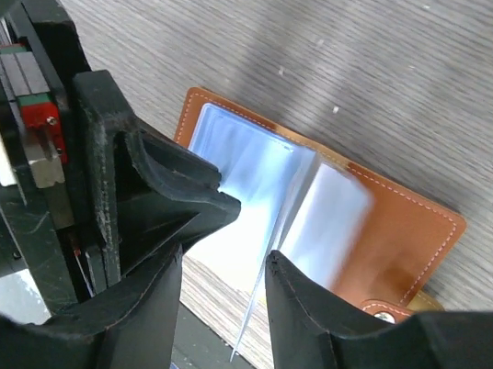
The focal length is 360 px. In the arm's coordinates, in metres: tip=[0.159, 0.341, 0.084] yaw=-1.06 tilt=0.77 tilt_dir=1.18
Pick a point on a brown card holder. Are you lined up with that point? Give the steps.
Brown card holder: pixel (409, 232)
Where the gripper would land, going straight down: (281, 216)
Offset right in the picture: about 0.065 m
Offset up in the picture: about 0.001 m
Picture right, in the arm's axes = (cos(yaw), sin(yaw)) = (cos(-1.06), sin(-1.06)) = (0.489, -0.872)
Picture up, in the arm's axes = (-sin(yaw), cos(yaw)) = (0.872, 0.489)
Move = offset right * picture right + offset up * picture up = 0.065 * (0.489, -0.872) + 0.001 * (0.872, 0.489) = (0.033, -0.056) m
Goal = tip + move = (0.159, 0.341) + (0.033, -0.056) = (0.192, 0.285) m
Distance to move = sqrt(0.033^2 + (-0.056)^2) = 0.065 m
Lined up (within 0.02 m)? 0.065 >= 0.02, so no
